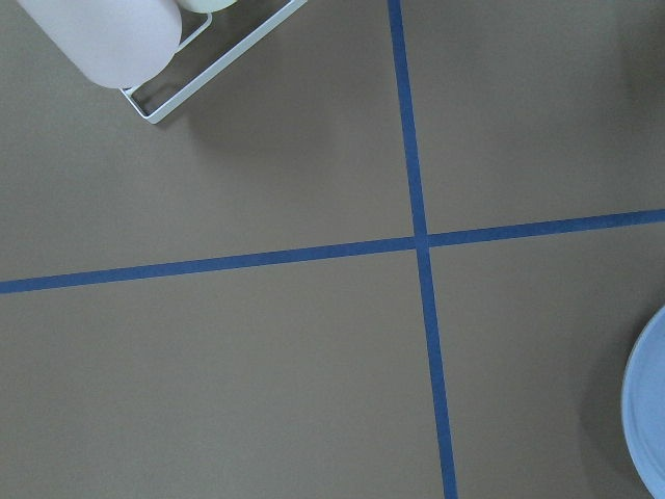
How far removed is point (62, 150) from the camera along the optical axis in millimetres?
395

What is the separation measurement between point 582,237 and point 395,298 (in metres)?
0.149

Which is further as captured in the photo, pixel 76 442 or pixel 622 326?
pixel 76 442

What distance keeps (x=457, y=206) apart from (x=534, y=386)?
5.82 inches

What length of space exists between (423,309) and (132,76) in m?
0.258

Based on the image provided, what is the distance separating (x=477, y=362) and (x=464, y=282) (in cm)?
6.1

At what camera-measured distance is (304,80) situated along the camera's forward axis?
0.384 metres

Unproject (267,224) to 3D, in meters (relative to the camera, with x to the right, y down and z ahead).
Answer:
(-0.052, -0.022, 0.382)

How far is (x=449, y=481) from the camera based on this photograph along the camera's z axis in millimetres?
367

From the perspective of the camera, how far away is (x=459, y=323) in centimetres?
37.0

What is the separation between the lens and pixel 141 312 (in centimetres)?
38.6

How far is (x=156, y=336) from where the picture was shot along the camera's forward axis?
1.261 feet

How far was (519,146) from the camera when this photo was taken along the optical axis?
1.219ft

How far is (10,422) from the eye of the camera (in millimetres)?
389

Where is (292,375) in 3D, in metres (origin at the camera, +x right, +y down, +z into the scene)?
(-0.032, 0.096, 0.376)

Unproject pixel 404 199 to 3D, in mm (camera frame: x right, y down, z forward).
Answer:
(56, -41, 375)

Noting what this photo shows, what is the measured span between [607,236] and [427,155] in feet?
0.487

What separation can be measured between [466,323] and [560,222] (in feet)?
0.344

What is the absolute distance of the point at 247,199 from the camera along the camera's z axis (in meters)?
0.383
